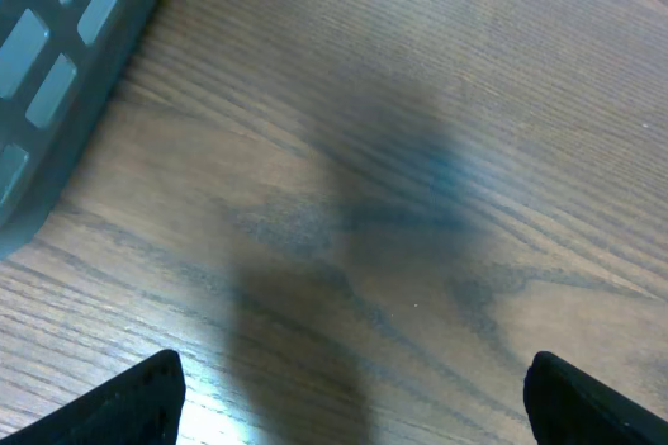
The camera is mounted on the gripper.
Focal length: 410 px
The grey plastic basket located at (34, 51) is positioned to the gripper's left.
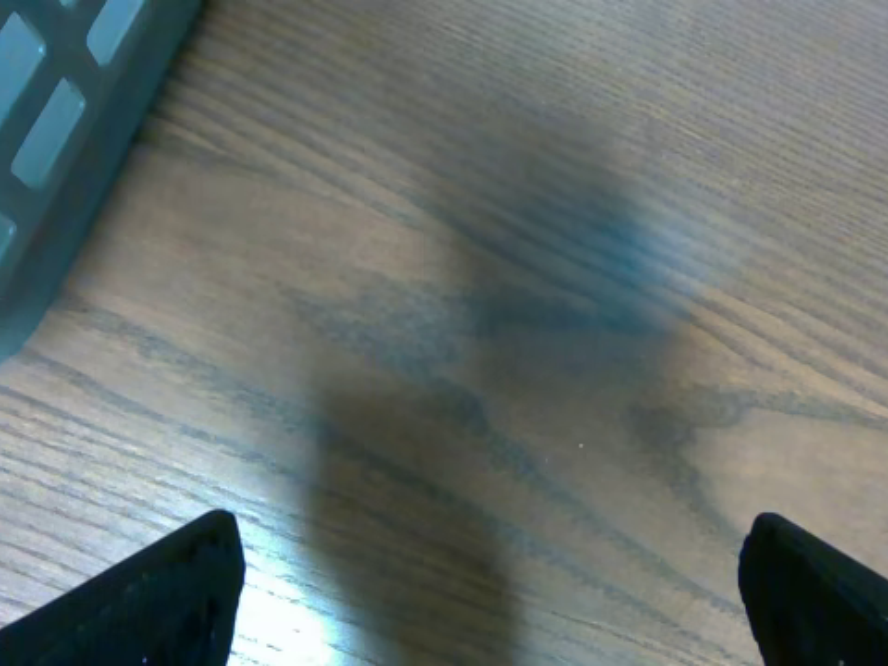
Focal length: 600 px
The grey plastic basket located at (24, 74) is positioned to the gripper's left.
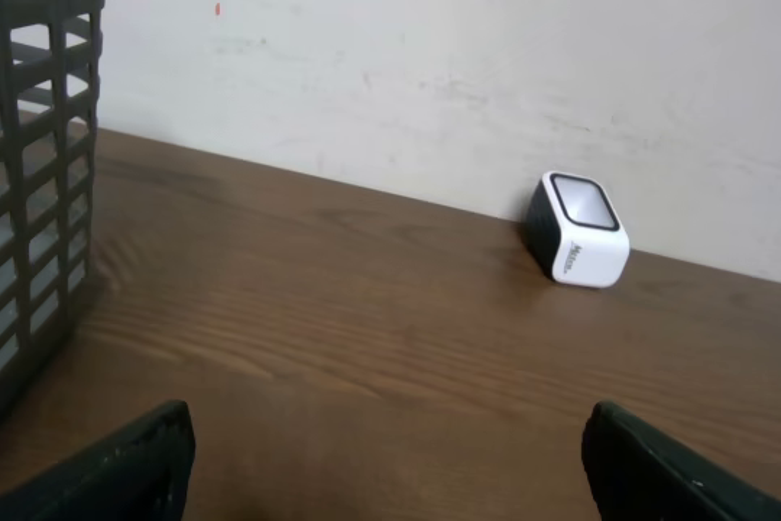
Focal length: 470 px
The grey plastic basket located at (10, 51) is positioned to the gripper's left.
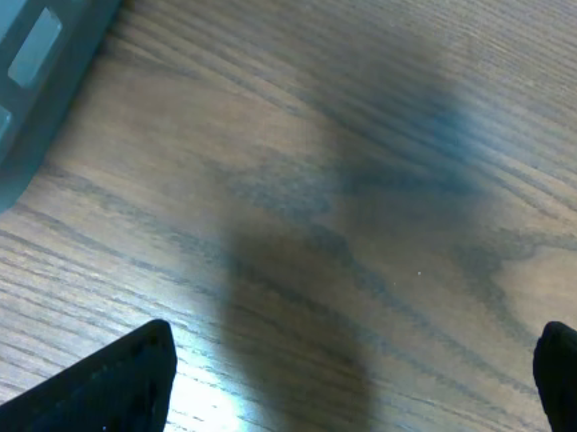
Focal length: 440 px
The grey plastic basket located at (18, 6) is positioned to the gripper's left.
